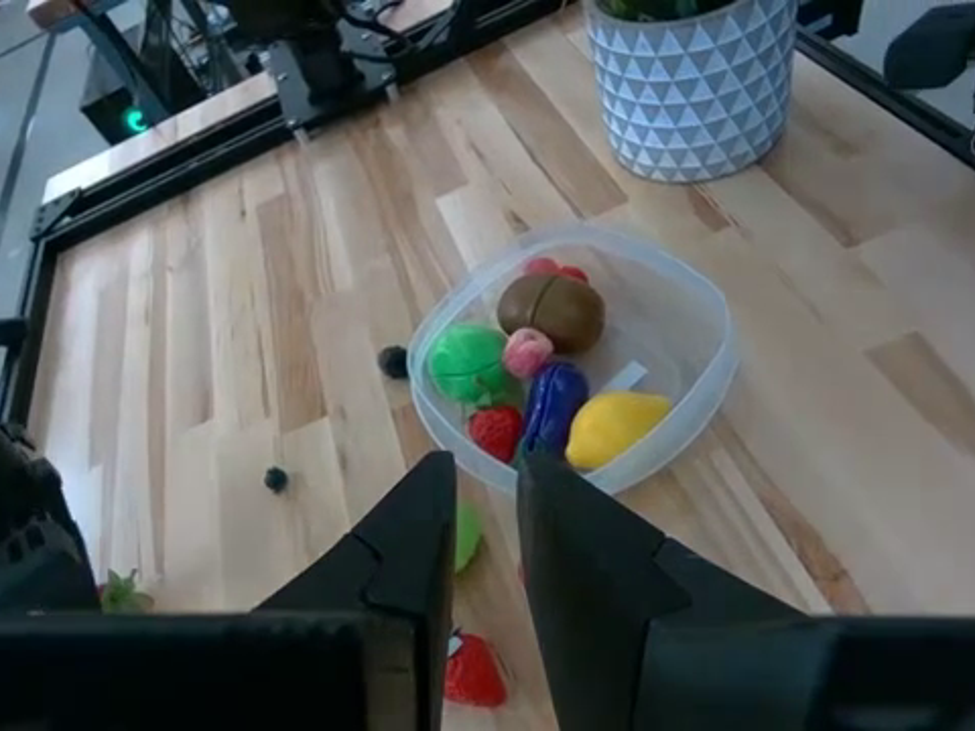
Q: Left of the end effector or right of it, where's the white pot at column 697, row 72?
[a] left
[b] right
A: [b]
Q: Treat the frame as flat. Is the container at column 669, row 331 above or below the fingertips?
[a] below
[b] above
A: [b]
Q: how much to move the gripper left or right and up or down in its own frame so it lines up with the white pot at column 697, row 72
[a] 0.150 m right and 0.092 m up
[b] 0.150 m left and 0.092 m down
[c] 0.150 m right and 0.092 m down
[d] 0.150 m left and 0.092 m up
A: [a]
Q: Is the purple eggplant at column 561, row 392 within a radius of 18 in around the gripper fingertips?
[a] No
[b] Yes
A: [b]
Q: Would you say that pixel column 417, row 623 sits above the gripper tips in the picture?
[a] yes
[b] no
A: [b]
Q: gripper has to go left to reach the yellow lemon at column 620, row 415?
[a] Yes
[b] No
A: [b]
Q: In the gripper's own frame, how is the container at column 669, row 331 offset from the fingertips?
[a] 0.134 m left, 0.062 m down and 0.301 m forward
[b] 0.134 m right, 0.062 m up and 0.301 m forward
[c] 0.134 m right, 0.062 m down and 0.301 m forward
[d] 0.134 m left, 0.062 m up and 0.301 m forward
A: [c]
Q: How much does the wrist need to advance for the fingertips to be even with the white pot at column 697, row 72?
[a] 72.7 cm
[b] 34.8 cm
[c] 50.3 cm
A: [b]
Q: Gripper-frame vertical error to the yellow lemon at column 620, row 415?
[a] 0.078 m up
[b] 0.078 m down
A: [b]
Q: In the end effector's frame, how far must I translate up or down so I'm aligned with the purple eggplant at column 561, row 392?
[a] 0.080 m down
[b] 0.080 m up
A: [a]
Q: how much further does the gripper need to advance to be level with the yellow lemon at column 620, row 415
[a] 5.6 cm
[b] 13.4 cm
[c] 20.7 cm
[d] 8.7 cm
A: [c]
